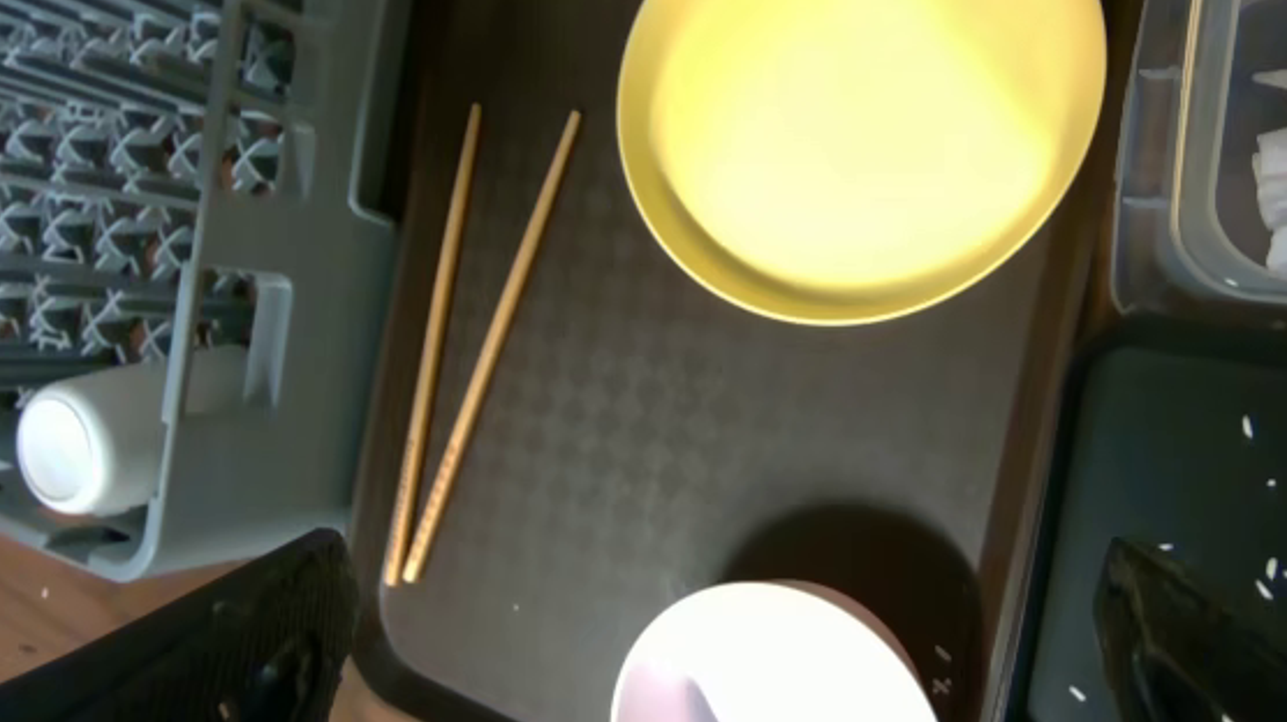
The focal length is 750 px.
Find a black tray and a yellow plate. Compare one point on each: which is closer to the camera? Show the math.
Black tray: pixel (1163, 475), depth ≈ 25.7 cm
Yellow plate: pixel (864, 72), depth ≈ 30.0 cm
Compare the depths: 25.7 < 30.0
Answer: black tray
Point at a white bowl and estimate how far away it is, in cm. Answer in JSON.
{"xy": [765, 665], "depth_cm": 29.7}
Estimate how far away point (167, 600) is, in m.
0.435
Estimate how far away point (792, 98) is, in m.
0.311
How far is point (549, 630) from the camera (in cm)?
34.0
